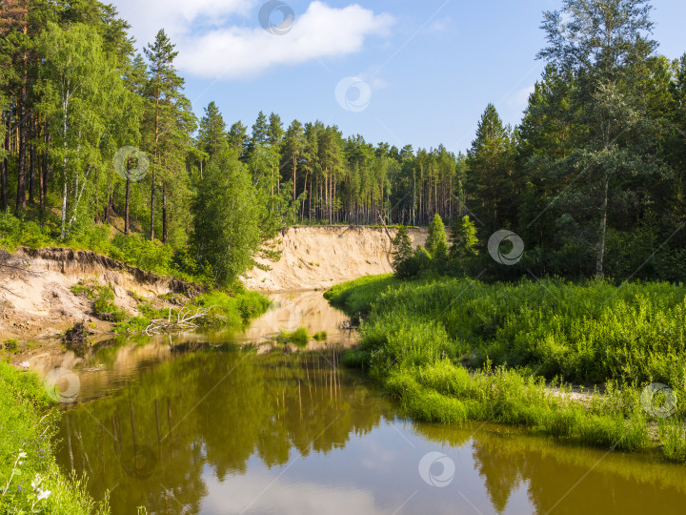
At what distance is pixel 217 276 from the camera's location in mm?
37266

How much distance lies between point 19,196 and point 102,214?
10800 mm

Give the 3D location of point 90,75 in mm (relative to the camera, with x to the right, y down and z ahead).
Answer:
(-16841, -12120, 30103)

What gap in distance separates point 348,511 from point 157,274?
2755cm

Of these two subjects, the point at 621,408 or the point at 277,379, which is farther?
the point at 277,379

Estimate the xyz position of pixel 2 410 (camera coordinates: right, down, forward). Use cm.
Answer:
(-701, 315, 925)

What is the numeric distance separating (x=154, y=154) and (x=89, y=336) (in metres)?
19.8

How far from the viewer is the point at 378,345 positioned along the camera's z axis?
59.6ft

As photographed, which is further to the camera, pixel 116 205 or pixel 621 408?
pixel 116 205

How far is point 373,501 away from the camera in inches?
326

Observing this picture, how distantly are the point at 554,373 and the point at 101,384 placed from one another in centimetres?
1480

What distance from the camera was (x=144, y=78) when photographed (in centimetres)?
4321

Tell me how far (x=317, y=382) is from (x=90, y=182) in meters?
23.4

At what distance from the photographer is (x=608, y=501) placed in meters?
7.72

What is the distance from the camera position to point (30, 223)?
2727 centimetres

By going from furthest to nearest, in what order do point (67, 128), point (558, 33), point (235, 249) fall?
point (235, 249) > point (67, 128) > point (558, 33)

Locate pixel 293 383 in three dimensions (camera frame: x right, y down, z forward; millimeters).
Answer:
(-1730, 4443, 15927)

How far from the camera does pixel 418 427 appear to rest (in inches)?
456

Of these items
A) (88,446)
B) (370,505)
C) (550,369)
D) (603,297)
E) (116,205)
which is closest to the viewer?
(370,505)

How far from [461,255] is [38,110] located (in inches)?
1437

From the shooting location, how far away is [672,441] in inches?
350

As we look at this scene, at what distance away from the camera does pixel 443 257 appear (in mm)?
40630

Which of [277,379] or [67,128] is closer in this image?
[277,379]
